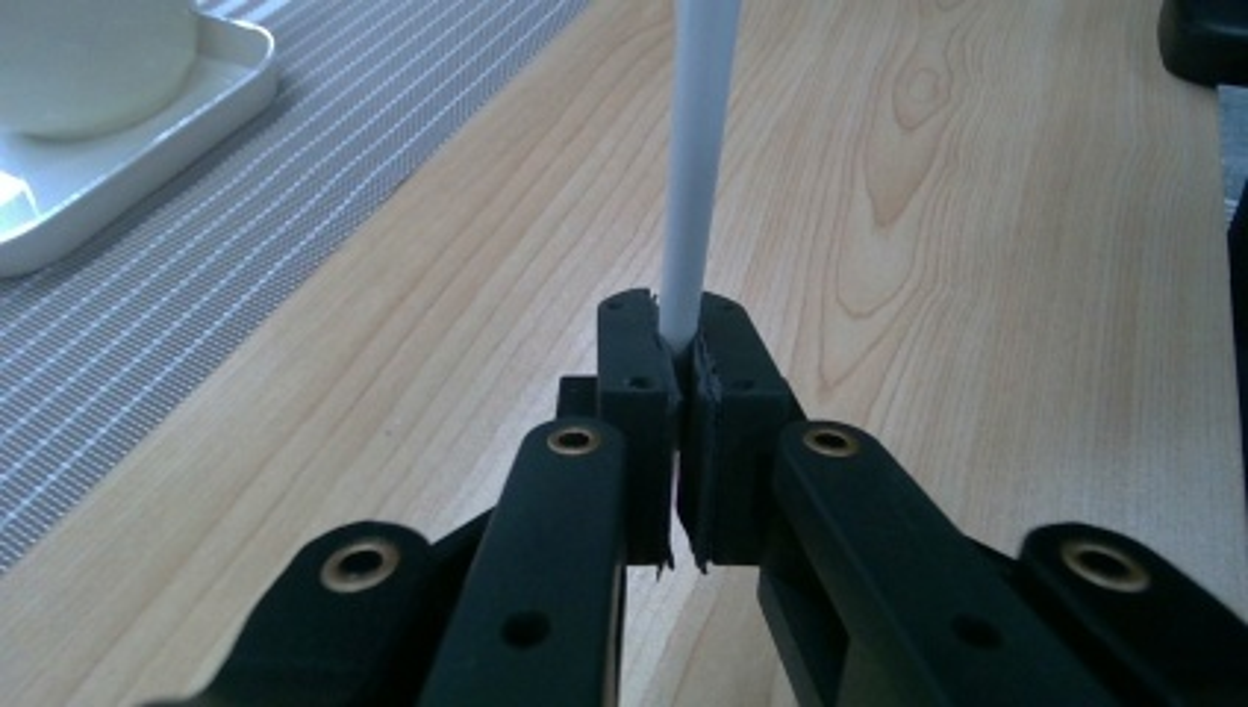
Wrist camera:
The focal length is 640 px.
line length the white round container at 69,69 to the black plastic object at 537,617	28.7 cm
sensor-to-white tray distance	24.3 cm
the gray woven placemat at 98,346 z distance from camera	20.2 cm
